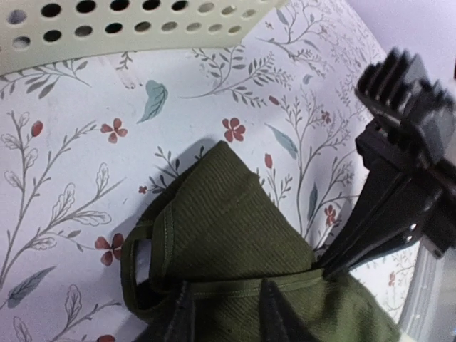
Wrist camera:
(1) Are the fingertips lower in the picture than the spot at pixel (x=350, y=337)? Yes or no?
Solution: No.
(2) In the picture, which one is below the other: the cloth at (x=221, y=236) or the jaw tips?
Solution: In the picture, the jaw tips are below the cloth at (x=221, y=236).
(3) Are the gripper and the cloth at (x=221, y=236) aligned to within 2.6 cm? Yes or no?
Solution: yes
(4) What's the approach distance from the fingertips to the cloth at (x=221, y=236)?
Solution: That'd be 2.0 cm.
